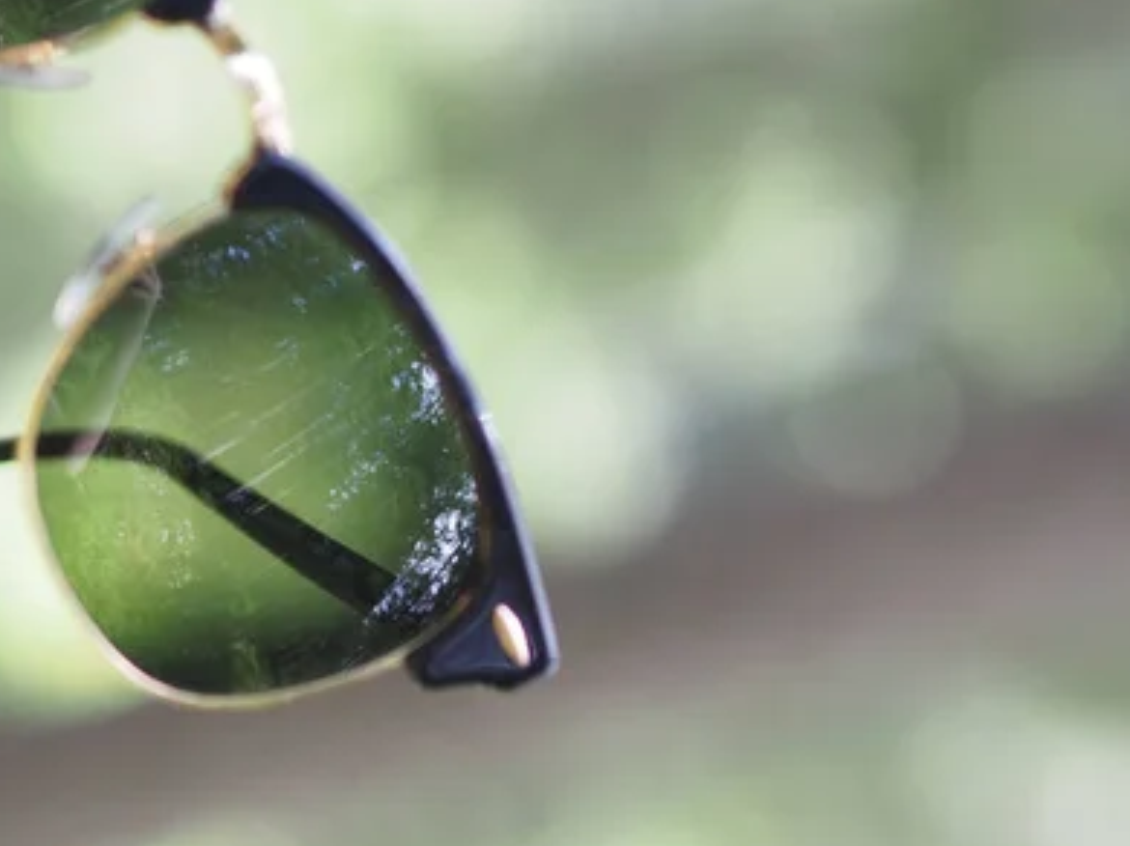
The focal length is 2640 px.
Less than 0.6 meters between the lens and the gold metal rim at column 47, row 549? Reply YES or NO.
YES
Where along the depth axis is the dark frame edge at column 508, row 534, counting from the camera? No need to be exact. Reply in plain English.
Close to 0.26 meters.
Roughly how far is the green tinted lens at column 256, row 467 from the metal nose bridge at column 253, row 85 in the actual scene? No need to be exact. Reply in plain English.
I'd say 0.04 meters.
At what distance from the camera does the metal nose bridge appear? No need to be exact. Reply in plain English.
That's 0.26 meters.
